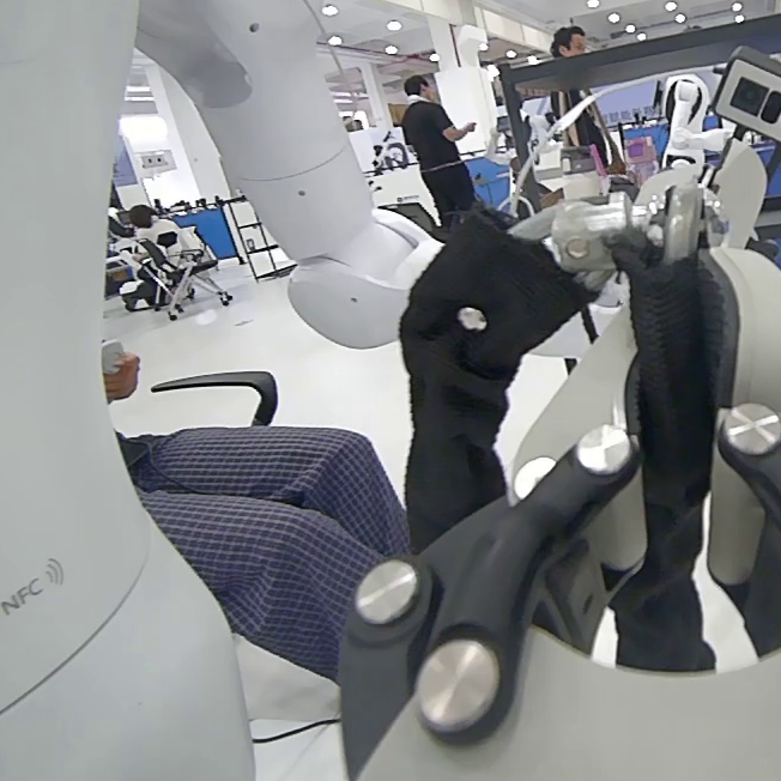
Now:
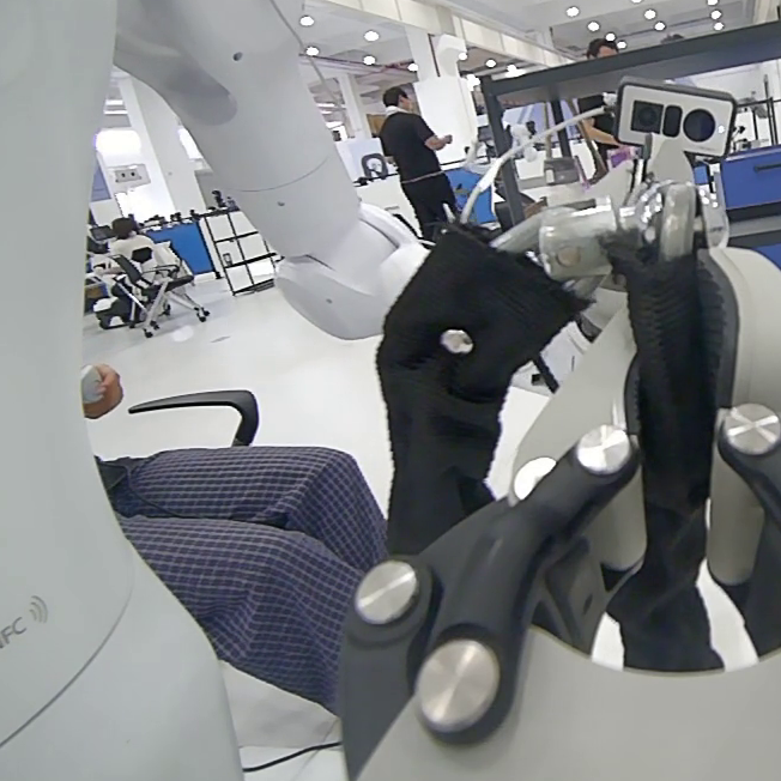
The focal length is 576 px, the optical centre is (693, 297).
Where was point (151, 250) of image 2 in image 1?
[176, 235]
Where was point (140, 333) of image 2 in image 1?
[165, 316]
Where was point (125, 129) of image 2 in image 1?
[152, 116]
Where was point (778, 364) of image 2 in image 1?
moved
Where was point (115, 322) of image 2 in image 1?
[140, 305]
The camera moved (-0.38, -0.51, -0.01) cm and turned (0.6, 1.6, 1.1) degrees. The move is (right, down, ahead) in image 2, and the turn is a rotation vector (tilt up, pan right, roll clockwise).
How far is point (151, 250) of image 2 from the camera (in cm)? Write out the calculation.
Match in image 1: (176, 235)
Lens distortion: too large to triangulate
Estimated depth ≈ 449.2 cm
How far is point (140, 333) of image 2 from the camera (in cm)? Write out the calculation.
Match in image 1: (165, 316)
Lens distortion: too large to triangulate
Estimated depth ≈ 422.9 cm
